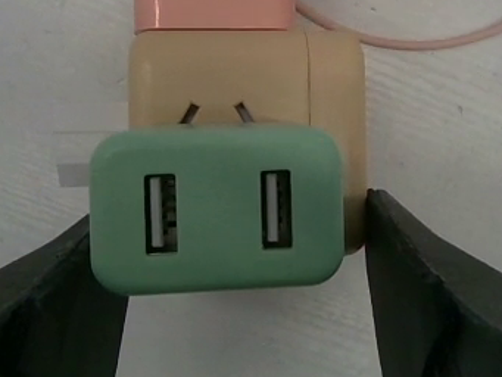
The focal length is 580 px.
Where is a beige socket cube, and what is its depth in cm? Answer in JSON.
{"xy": [287, 75], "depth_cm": 13.1}
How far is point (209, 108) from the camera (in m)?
0.128
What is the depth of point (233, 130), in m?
0.105
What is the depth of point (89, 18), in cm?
19.3
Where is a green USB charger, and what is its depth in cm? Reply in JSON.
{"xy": [199, 208], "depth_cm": 10.1}
